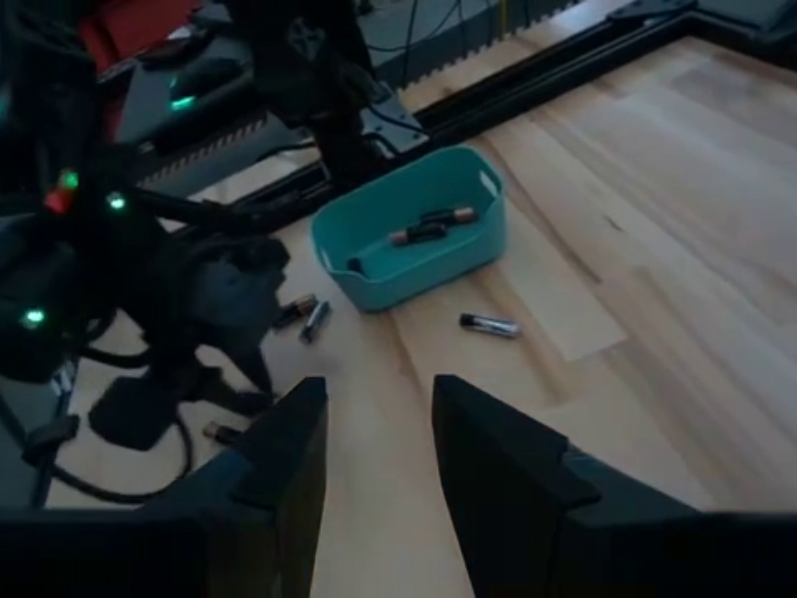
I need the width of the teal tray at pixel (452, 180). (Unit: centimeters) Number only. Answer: 15.9
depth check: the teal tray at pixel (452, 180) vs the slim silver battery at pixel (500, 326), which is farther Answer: teal tray
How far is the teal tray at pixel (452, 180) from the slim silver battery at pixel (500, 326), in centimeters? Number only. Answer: 16.0
